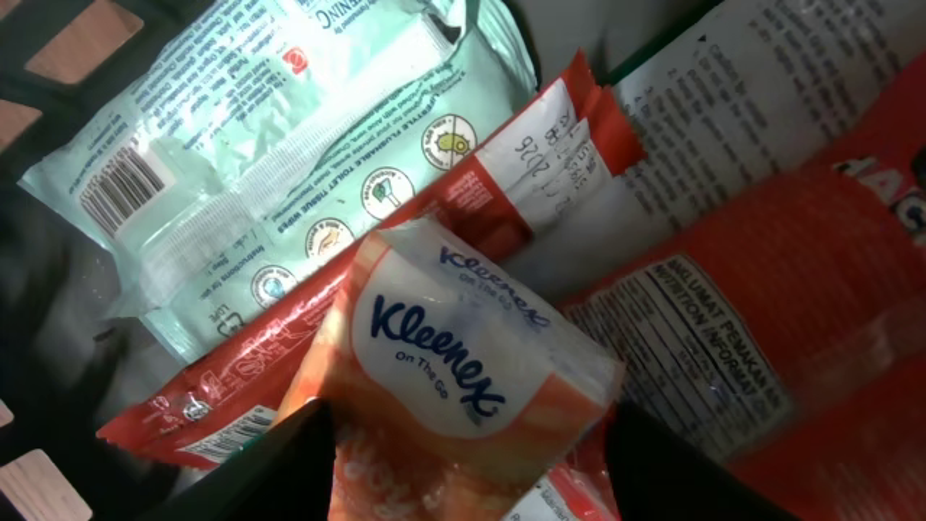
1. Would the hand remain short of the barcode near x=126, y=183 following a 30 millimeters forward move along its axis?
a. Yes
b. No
a. Yes
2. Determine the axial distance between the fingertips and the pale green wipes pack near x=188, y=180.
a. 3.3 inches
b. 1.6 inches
b. 1.6 inches
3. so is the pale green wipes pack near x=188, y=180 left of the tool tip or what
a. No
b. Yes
b. Yes
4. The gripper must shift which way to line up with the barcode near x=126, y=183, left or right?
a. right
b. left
b. left
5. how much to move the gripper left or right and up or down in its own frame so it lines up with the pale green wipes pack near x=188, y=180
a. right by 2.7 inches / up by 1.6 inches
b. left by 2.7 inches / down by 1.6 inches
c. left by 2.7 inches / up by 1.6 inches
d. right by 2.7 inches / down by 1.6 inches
c. left by 2.7 inches / up by 1.6 inches
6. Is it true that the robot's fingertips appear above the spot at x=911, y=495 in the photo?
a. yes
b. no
a. yes
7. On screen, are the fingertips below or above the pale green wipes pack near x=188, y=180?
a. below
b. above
a. below
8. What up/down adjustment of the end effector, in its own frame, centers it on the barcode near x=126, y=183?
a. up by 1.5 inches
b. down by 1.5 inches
a. up by 1.5 inches
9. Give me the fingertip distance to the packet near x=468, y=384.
0.7 inches.
